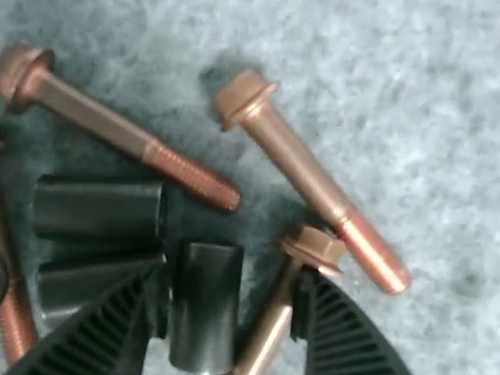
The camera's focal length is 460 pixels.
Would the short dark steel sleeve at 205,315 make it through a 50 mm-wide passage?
Yep
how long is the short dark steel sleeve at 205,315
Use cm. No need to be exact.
3
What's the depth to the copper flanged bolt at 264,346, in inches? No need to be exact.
5
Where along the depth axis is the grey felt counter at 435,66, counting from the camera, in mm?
127
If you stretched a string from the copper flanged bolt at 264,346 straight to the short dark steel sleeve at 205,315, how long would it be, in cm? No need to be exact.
2
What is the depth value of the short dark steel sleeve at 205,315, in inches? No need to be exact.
5
